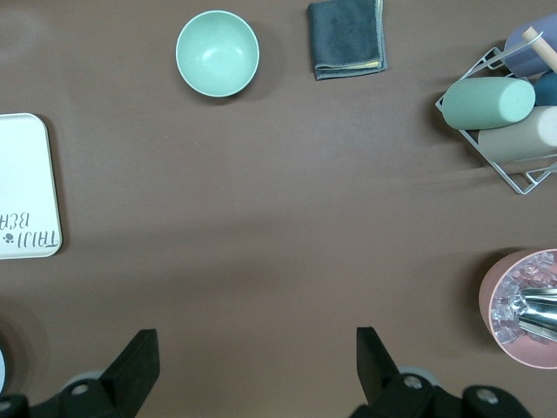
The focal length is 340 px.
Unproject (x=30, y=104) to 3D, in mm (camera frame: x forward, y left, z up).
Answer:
(612, 460, 193)

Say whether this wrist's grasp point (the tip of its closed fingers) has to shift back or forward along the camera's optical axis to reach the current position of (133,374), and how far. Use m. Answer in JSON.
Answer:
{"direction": "back", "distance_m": 0.041}

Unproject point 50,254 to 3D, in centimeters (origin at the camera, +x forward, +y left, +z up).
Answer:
(63.5, 43.7, -8.4)

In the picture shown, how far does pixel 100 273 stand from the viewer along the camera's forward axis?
64.2 centimetres

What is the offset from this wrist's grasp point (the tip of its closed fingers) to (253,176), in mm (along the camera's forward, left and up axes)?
(449, 38, 122)

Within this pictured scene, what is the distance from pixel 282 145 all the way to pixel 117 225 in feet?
1.13

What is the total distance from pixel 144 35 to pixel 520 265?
76.0 cm

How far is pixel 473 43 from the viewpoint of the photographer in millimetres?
575

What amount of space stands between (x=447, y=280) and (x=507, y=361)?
0.20m

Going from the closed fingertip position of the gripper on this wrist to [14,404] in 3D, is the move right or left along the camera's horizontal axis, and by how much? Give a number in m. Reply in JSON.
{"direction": "left", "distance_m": 0.065}

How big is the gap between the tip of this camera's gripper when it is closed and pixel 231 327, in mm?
516

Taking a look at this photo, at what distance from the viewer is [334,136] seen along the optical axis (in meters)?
0.60

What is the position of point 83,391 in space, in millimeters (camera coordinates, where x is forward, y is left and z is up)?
(102, 60, -55)

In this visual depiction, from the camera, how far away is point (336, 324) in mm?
637

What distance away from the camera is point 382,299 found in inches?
24.78

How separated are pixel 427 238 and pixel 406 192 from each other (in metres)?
0.09

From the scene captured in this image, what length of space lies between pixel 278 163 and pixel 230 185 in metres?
0.10

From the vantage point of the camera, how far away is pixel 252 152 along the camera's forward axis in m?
0.61

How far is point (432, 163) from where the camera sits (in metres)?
0.60

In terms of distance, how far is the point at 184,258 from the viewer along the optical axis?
0.63 m

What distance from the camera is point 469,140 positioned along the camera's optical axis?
0.58 m

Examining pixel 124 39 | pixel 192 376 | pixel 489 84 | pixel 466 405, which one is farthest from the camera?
pixel 192 376

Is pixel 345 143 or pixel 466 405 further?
pixel 345 143

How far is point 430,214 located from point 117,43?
639mm

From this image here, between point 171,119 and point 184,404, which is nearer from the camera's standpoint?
point 171,119

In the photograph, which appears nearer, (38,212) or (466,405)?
(466,405)

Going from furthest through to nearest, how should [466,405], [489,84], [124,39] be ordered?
[124,39]
[489,84]
[466,405]
